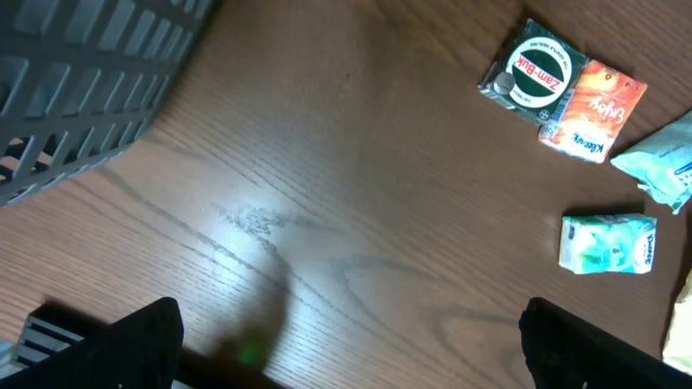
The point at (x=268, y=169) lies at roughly 0.322 m from the camera.
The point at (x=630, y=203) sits 0.341 m from the camera.
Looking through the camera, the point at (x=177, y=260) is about 0.338 m away.
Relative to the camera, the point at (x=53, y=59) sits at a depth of 0.147 m.
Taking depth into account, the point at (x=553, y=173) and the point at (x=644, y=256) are 0.109 m apart.
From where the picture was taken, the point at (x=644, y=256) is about 0.317 m away.
